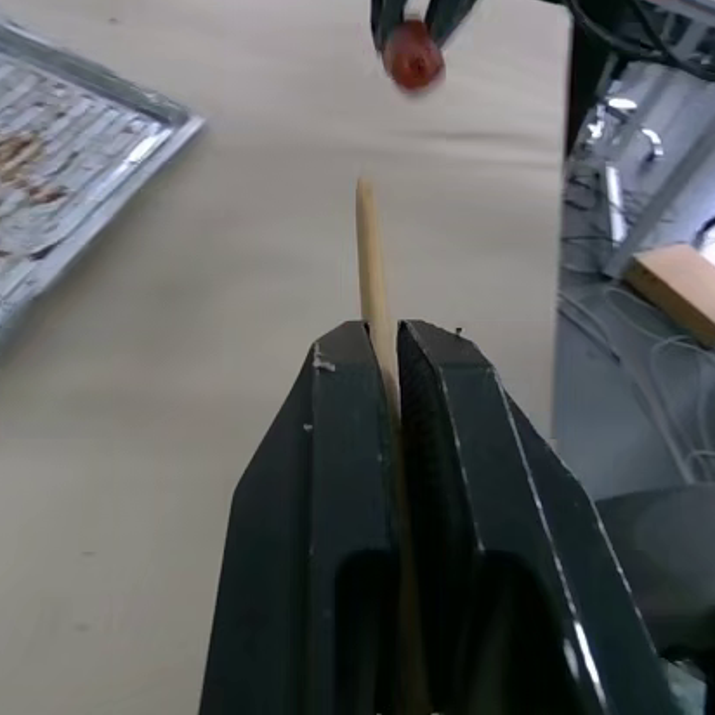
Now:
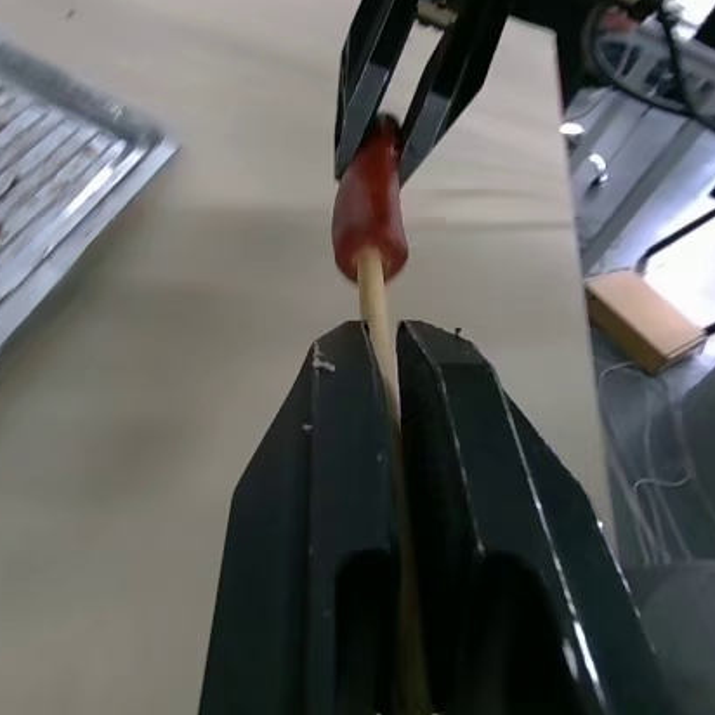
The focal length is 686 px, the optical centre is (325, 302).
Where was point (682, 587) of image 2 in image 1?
[671, 502]
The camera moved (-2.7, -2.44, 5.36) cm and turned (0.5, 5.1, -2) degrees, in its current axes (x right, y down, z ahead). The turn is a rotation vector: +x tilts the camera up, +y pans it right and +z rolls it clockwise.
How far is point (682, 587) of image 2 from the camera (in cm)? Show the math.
Match in image 1: (671, 502)
Lens distortion: too large to triangulate
Estimated depth ≈ 35.7 cm
